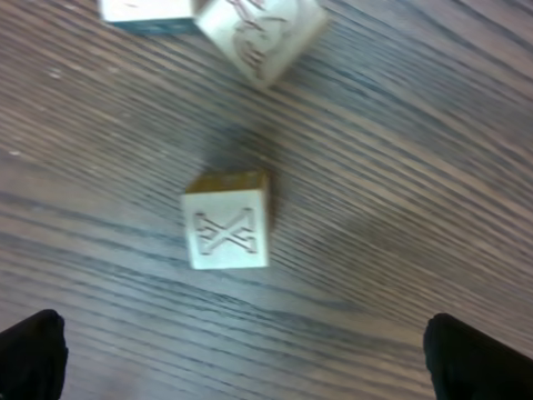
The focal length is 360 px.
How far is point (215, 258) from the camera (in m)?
0.137
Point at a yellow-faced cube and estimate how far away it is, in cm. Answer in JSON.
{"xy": [225, 198], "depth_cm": 13.0}
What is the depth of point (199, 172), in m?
0.157
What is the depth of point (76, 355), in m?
0.194
